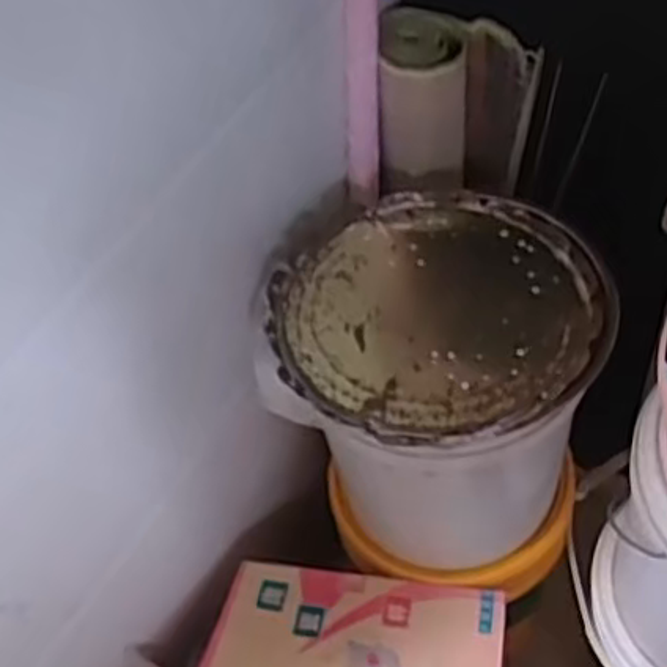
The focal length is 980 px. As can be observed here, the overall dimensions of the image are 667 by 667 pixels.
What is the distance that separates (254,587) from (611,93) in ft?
2.243

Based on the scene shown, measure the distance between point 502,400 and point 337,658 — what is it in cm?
38.0

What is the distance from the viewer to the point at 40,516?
1121mm

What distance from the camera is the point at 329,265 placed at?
38.66 inches

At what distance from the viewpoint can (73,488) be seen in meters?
1.126

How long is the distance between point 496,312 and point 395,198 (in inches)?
7.51

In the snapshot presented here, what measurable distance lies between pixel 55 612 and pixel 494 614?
49.8 centimetres

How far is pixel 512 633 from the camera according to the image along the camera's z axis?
1.371 meters

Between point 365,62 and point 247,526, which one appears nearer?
point 365,62

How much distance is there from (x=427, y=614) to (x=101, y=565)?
383 mm

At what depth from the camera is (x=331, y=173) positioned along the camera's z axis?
1.114 meters

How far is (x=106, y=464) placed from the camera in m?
1.134

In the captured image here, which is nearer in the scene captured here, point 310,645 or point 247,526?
point 310,645

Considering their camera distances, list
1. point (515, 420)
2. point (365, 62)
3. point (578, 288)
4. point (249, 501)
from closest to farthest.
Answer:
point (515, 420), point (578, 288), point (365, 62), point (249, 501)

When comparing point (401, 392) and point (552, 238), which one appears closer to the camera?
point (401, 392)

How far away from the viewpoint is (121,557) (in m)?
1.169

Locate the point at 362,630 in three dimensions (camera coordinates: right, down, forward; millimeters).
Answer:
(33, 327, 1070)

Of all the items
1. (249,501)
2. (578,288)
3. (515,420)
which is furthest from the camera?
(249,501)

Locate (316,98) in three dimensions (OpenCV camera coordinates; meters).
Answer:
(-0.015, -0.243, 1.038)

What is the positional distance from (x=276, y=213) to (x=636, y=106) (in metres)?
0.425

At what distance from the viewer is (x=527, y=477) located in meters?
1.135

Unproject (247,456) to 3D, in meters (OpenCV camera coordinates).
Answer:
(-0.102, 0.150, 1.200)

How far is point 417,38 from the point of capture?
105.3cm
